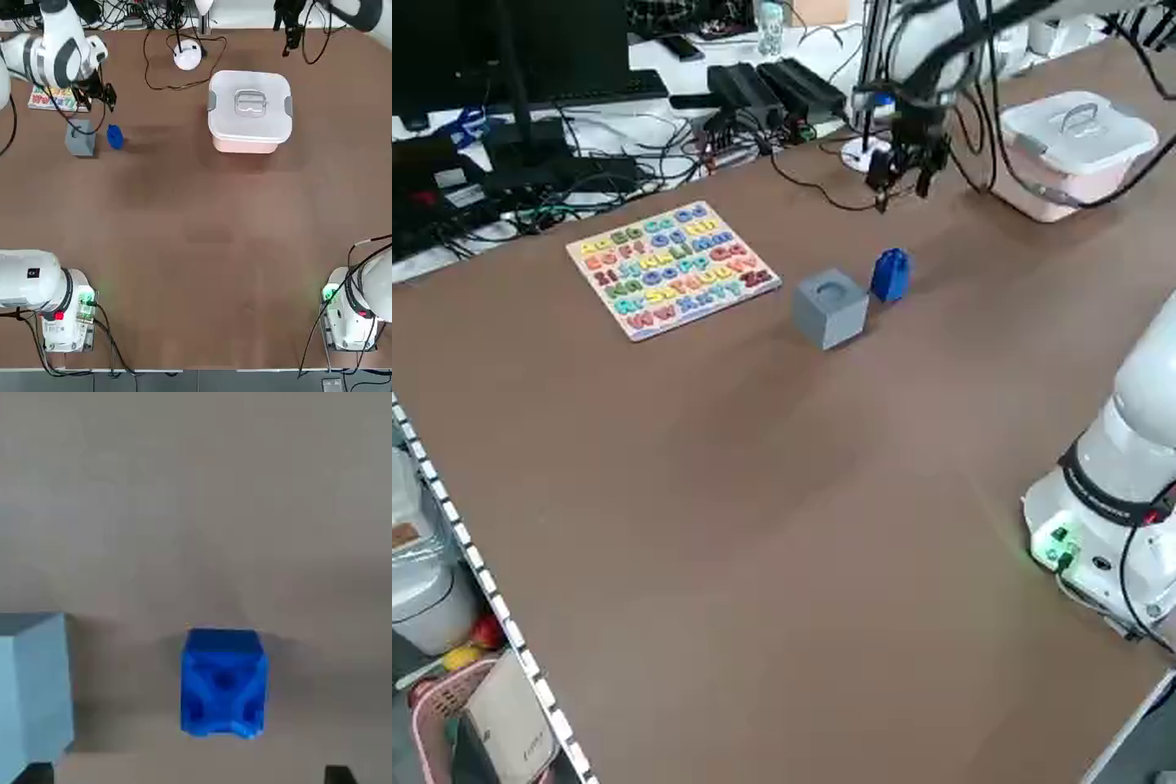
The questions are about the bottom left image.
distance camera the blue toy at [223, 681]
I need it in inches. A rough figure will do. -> 10in, roughly.
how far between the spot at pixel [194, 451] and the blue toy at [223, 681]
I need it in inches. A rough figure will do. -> I get 6in.
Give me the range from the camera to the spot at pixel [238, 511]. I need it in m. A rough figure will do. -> Estimated at 0.31m.
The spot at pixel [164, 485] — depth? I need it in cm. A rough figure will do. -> 31cm, roughly.
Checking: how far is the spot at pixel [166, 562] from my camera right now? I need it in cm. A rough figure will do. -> The spot at pixel [166, 562] sits about 32cm away.
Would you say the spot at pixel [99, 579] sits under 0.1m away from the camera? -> No.
